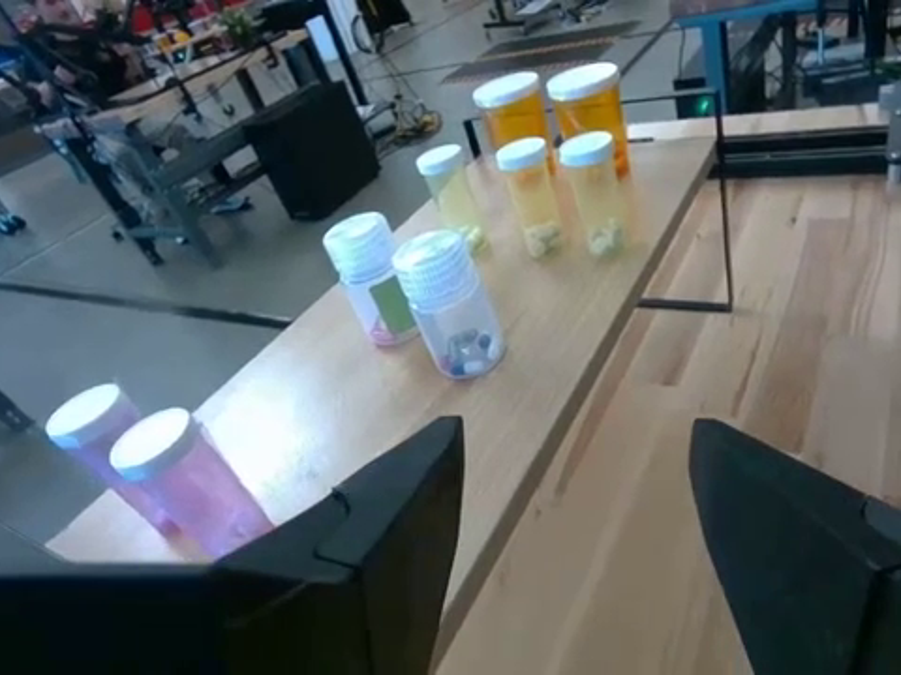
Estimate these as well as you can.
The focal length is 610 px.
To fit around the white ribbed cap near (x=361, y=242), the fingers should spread 0.031 m.
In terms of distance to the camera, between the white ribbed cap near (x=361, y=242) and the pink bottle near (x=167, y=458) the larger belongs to the white ribbed cap.
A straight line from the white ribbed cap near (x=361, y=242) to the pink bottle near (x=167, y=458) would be 0.131 m long.
